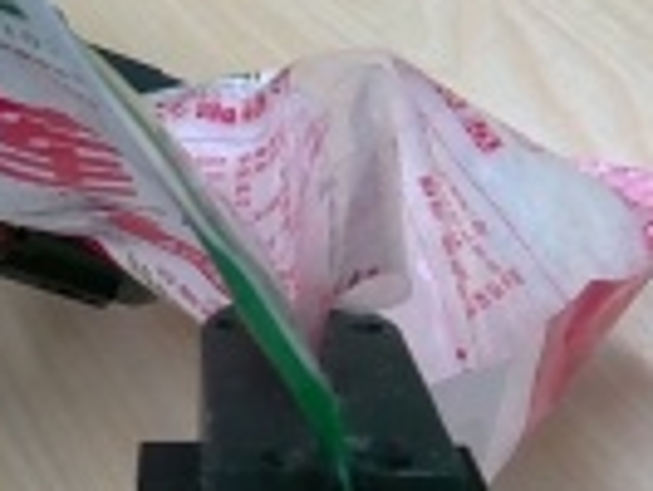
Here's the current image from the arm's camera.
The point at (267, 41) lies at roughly 32.6 centimeters from the camera.
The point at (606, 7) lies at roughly 31.7 centimeters from the camera.
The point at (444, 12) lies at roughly 32.3 centimeters from the camera.
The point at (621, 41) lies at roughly 31.0 centimeters from the camera.
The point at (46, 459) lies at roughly 26.2 centimeters from the camera.
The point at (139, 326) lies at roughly 27.9 centimeters from the camera.
